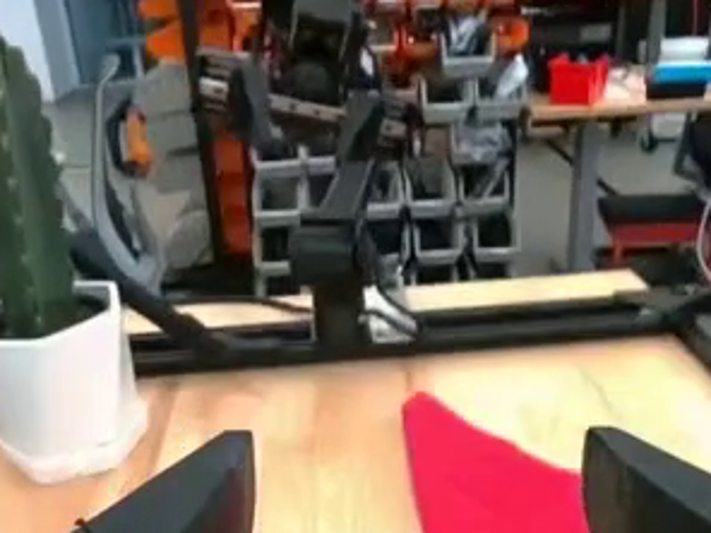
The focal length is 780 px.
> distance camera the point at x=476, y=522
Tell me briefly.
In this image, the depth of the point at x=476, y=522 is roughly 0.574 metres.
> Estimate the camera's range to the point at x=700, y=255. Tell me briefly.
The distance from the camera to the point at x=700, y=255 is 2.781 metres.
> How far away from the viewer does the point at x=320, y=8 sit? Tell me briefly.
In camera coordinates, the point at x=320, y=8 has a depth of 0.617 metres.
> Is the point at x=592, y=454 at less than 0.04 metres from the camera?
no
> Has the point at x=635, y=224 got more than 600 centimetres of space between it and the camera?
no
